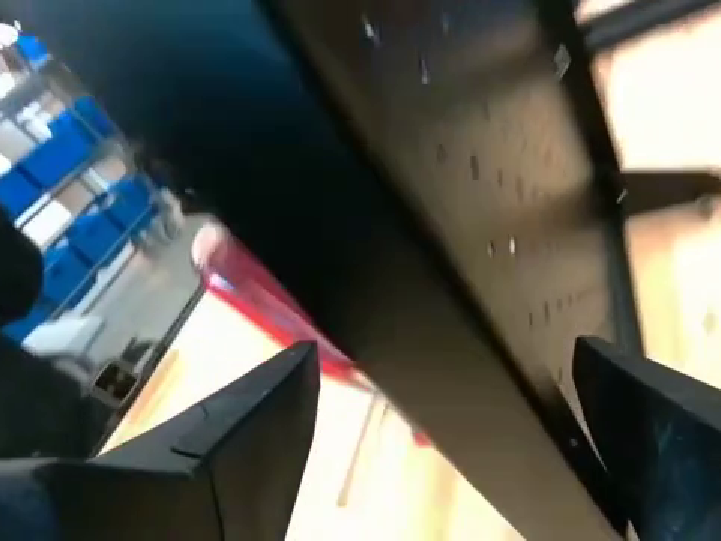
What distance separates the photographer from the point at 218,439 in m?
0.062

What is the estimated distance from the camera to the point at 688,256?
0.307 m

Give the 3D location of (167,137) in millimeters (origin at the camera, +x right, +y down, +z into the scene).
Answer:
(-24, -17, 63)

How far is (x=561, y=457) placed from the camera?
0.088 m

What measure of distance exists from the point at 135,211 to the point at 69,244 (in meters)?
0.546

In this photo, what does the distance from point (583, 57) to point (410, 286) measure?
28.8 centimetres

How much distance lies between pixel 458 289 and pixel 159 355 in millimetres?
644

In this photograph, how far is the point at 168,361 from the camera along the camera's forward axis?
61.8 cm

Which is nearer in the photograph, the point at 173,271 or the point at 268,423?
the point at 268,423

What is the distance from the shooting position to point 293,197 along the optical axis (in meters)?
0.065

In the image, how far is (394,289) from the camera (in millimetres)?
71

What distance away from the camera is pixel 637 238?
0.341 metres

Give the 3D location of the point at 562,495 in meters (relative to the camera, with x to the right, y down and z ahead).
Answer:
(0.041, 0.046, 0.095)

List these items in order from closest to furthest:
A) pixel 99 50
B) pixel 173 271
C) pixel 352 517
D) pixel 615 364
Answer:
pixel 99 50, pixel 615 364, pixel 352 517, pixel 173 271

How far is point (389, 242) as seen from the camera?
66 mm

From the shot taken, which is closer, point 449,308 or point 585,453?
point 449,308

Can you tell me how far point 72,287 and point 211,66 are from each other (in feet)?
14.177
